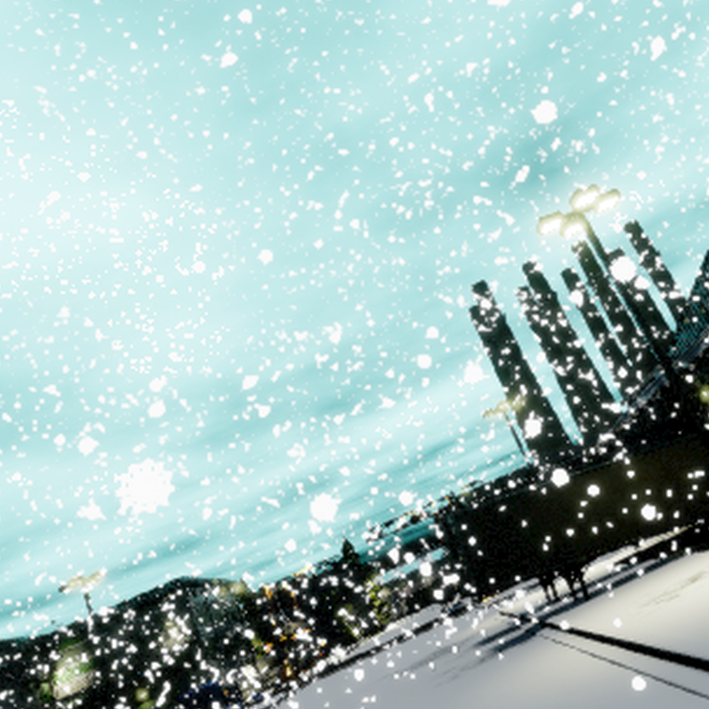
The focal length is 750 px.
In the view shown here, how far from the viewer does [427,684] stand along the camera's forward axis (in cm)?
2516

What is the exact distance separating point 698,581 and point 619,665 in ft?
16.2

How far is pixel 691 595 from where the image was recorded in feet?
52.7

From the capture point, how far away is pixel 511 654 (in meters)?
22.9

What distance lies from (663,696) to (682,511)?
53.4 feet

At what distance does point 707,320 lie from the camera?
3439 cm

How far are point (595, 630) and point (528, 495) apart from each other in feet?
29.1

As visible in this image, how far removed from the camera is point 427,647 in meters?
43.1

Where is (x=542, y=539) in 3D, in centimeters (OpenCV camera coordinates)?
(649, 615, 2549)

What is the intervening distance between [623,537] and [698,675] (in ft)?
51.2

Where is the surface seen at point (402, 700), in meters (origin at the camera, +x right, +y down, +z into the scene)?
(1.64, 10.49, 24.01)

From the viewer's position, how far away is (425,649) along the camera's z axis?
42037mm

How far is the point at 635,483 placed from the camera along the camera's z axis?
25.7m

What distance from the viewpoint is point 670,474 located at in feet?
84.1

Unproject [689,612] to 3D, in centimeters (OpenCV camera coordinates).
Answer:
(645, 485, 1426)

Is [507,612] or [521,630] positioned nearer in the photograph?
[521,630]

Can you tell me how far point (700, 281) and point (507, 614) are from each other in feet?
60.7

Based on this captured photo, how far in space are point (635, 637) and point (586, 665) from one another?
183 centimetres

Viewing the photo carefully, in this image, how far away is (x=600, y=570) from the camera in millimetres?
36607
